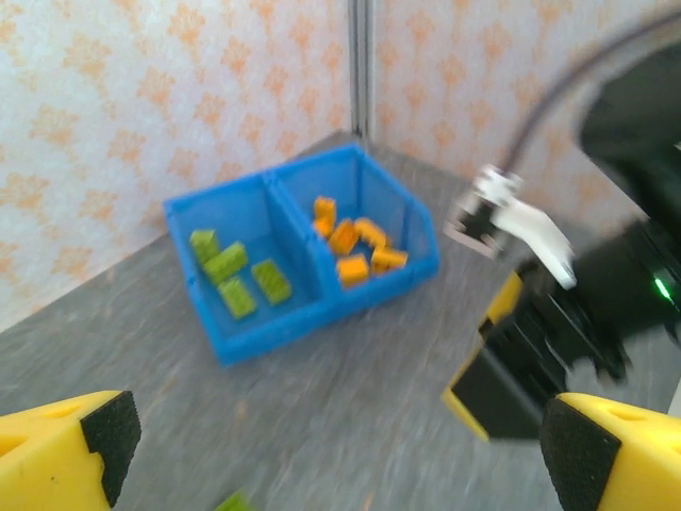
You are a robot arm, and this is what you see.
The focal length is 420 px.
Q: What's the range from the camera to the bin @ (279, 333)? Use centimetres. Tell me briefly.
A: The z-distance from the camera to the bin @ (279, 333) is 49.5 cm.
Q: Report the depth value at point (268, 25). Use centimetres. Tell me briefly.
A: Point (268, 25) has a depth from the camera of 68.1 cm.
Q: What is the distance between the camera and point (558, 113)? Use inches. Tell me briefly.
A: Point (558, 113) lies at roughly 25.8 in from the camera.
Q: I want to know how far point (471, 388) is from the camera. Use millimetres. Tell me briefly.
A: The range from the camera to point (471, 388) is 224 mm.
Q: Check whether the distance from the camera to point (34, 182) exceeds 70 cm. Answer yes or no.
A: no
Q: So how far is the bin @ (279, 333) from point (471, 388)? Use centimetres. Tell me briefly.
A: A straight line from the bin @ (279, 333) to point (471, 388) would be 30.5 cm long.
